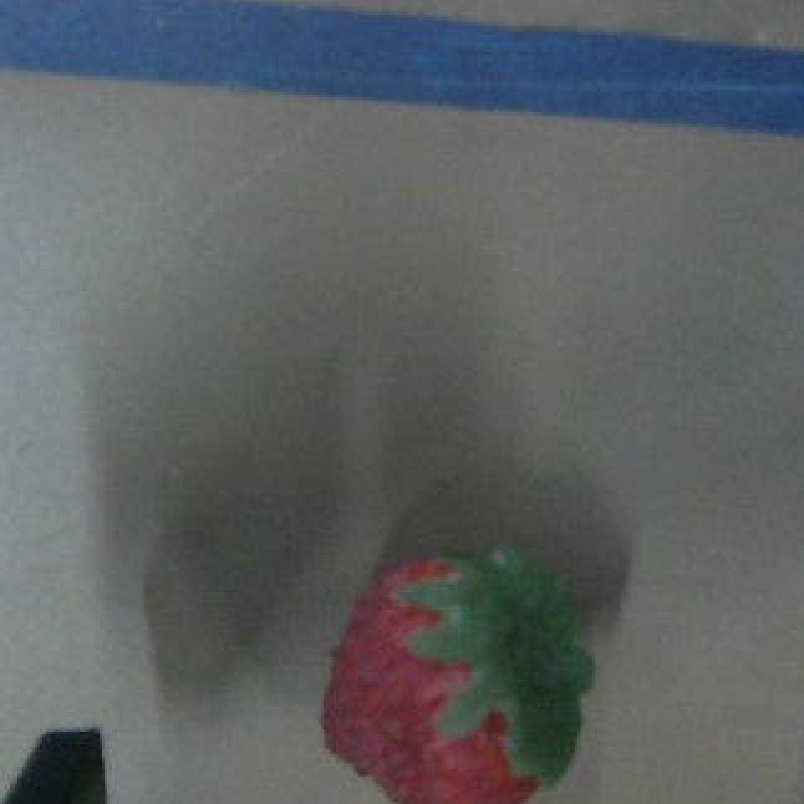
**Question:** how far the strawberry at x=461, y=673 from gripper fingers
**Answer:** about 0.04 m

